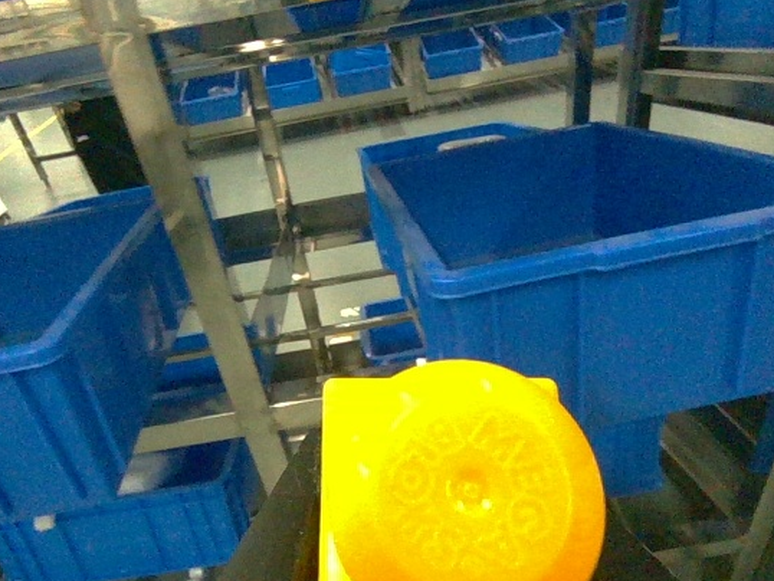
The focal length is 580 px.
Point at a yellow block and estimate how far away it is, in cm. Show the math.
Pixel: (461, 540)
Endpoints: (322, 507), (603, 507)
Apparent size = 603 - 322 = 281 px
Actual size ~ 3.1 cm
Distance = focal length * actual size / apparent size = 580 * 3.1 / 281 = 6.4 cm
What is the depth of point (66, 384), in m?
0.467
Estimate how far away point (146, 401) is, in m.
0.634
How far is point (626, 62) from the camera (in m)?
1.077
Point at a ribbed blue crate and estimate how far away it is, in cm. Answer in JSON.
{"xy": [627, 265], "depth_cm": 41.8}
